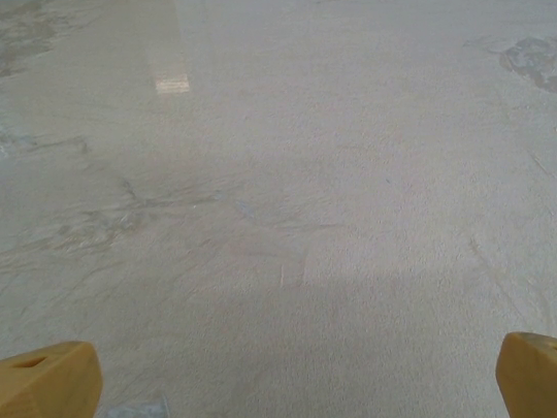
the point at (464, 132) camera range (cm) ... 23.7
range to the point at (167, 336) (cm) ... 16.4
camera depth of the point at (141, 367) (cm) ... 15.7
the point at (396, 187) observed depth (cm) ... 21.2
